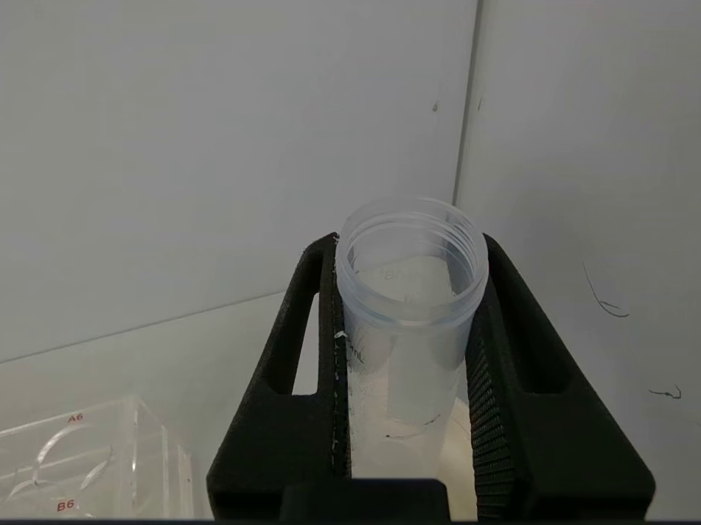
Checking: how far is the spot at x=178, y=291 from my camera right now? 0.313 m
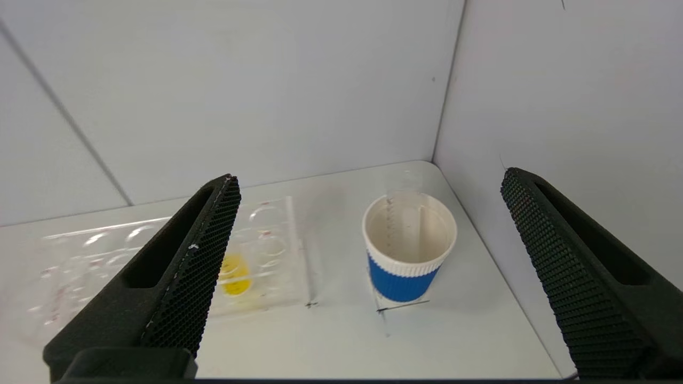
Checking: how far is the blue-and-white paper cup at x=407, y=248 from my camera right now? 0.315 m
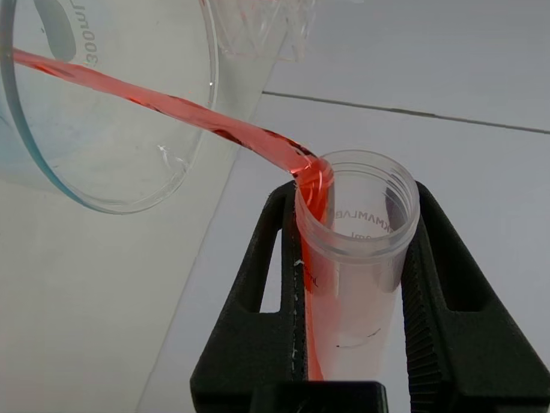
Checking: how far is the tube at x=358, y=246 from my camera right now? 0.129 m
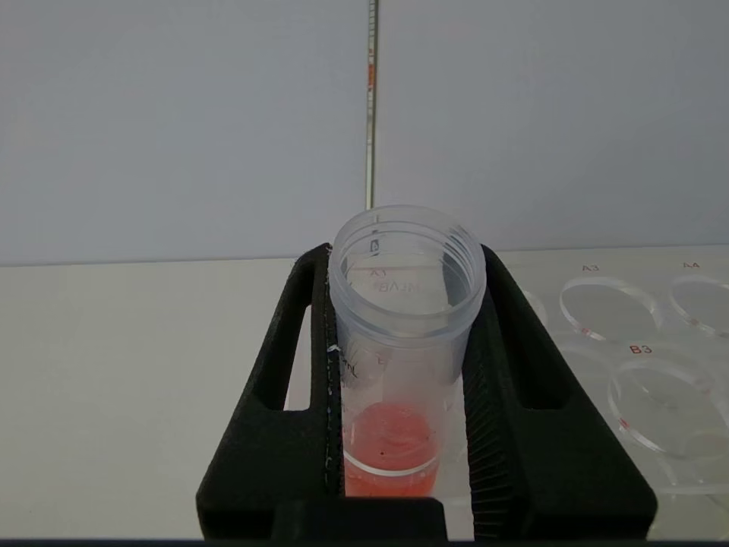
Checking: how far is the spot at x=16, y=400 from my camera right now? 0.208 m
